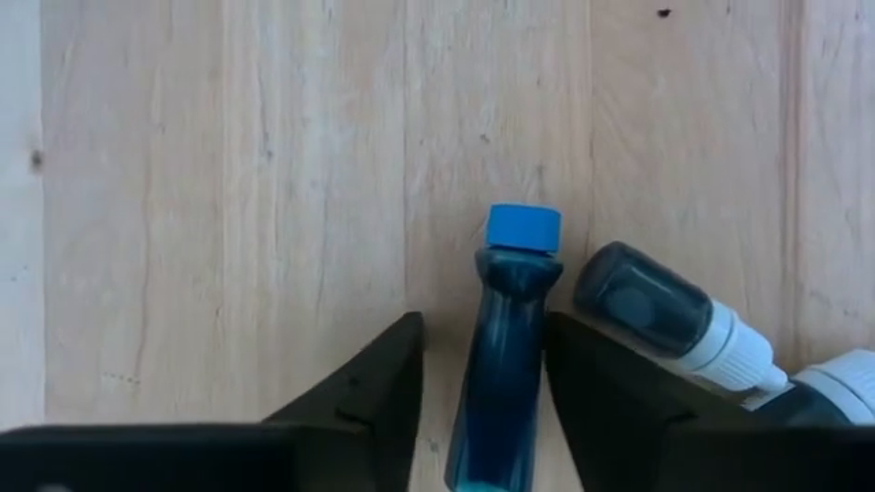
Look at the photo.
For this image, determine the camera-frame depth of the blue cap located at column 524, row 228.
86 millimetres
